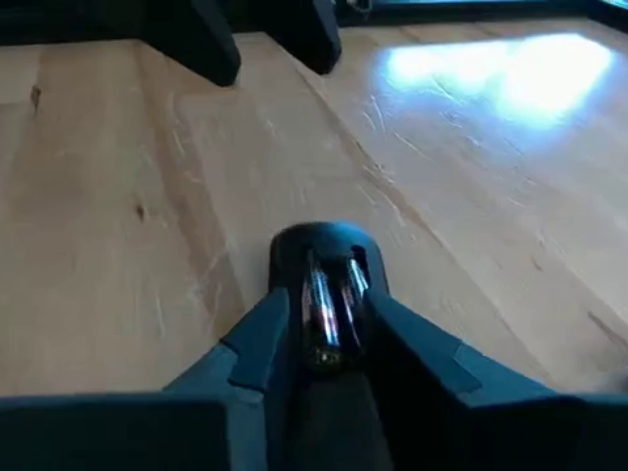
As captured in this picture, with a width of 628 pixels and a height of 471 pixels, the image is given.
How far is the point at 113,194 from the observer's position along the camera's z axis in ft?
0.613

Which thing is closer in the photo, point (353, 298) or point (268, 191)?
point (353, 298)

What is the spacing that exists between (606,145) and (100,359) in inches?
11.22

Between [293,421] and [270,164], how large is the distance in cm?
13.7

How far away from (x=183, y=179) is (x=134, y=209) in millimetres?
29

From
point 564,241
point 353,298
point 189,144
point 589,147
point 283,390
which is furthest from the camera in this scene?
point 589,147

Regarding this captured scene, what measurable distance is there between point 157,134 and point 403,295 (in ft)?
0.514

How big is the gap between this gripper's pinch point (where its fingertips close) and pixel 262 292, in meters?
0.049

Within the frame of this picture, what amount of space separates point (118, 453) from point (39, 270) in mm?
143

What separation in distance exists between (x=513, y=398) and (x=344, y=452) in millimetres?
58

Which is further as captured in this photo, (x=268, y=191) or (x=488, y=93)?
(x=488, y=93)

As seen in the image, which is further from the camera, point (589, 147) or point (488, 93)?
point (488, 93)

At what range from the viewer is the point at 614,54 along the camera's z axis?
0.385 metres

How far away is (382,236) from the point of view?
0.592 feet

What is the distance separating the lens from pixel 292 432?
0.105 meters

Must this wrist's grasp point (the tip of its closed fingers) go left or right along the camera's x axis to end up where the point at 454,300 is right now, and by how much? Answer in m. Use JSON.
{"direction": "right", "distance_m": 0.046}

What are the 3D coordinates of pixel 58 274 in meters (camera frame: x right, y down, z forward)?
(-0.094, 0.014, 0.151)

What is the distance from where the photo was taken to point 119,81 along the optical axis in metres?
0.271

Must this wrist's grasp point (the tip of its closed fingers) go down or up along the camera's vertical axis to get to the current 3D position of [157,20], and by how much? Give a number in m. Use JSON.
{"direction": "up", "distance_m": 0.079}

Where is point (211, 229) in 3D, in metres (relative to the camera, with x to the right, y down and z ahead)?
(-0.043, -0.002, 0.175)

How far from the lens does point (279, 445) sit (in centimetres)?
8.3

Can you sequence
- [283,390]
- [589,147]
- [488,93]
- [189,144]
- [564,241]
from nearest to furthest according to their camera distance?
[283,390] < [564,241] < [189,144] < [589,147] < [488,93]

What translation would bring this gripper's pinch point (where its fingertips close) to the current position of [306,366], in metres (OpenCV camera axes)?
(-0.007, 0.015, 0.001)

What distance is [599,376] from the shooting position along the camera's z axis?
0.139 metres

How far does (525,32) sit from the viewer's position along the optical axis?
1.365 ft

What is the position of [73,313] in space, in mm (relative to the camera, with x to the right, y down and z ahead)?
(-81, 26, 139)

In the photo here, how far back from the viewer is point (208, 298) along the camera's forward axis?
14.8 centimetres
